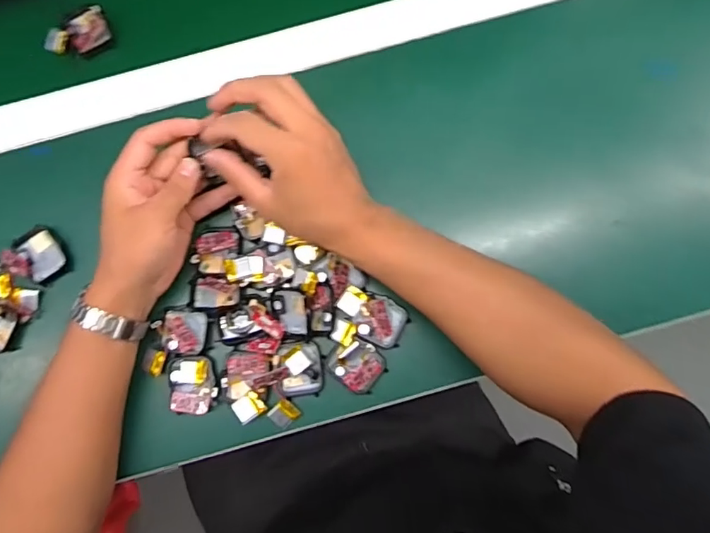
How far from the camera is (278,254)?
1.431 feet

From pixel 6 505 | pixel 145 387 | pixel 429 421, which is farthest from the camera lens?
pixel 429 421

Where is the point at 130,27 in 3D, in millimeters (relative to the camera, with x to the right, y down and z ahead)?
(-198, -210, 452)

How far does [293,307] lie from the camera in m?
0.43

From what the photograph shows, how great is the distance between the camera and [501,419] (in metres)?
0.68

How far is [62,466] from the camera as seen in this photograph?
0.36 metres

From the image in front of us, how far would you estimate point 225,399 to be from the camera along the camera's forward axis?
42.2 centimetres

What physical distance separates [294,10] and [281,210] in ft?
0.74

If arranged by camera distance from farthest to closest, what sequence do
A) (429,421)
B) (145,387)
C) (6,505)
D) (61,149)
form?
(429,421) → (61,149) → (145,387) → (6,505)

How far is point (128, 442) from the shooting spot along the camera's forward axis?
0.41 meters

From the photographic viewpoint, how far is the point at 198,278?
426 millimetres

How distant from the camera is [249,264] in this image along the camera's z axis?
1.392ft

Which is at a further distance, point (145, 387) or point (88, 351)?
point (145, 387)

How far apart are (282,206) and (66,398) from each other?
0.686 ft

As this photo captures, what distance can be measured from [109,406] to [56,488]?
6.3cm

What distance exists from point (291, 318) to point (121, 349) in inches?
5.21

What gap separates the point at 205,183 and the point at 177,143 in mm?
39

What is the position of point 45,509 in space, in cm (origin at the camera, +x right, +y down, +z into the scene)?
(-21.6, 16.9, 35.5)

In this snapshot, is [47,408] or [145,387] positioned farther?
[145,387]

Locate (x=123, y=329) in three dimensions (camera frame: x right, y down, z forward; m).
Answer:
(-0.172, 0.047, 0.379)

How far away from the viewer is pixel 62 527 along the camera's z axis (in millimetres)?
364

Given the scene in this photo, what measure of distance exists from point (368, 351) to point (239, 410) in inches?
4.44
